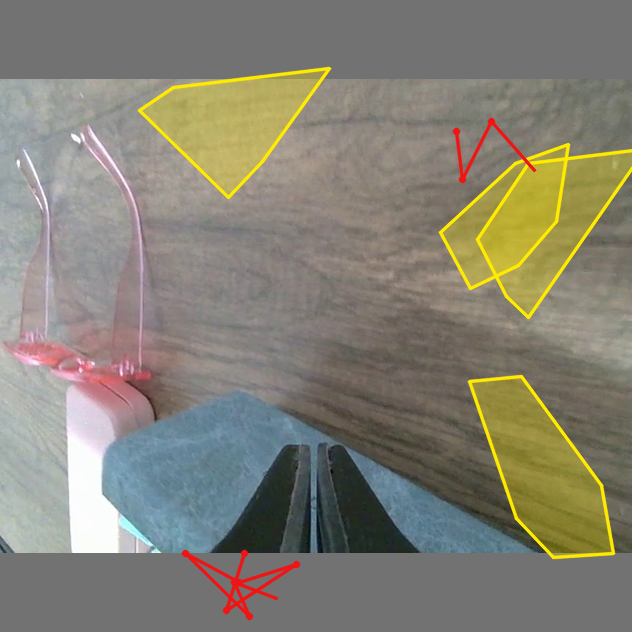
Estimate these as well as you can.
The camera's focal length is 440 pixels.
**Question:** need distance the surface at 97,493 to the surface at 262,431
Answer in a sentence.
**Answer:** A string stretched from the surface at 97,493 to the surface at 262,431 would measure 7.4 in.

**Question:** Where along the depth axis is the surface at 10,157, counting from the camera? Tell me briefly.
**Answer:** The depth at the surface at 10,157 is 14.7 in.

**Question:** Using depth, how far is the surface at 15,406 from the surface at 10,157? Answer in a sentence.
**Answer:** A string stretched from the surface at 15,406 to the surface at 10,157 would measure 10.3 in.

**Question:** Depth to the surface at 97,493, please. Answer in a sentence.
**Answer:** The estimated depth of the surface at 97,493 from the camera is 11.2 in.

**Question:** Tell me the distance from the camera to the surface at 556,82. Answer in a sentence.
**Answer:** The distance between the camera and the surface at 556,82 comes out to 4.8 in.

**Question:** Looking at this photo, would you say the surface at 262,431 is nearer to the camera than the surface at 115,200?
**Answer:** yes

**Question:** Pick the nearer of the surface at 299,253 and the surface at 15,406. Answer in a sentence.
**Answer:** Of the surface at 299,253 and the surface at 15,406, the lower depth value goes to the surface at 299,253.

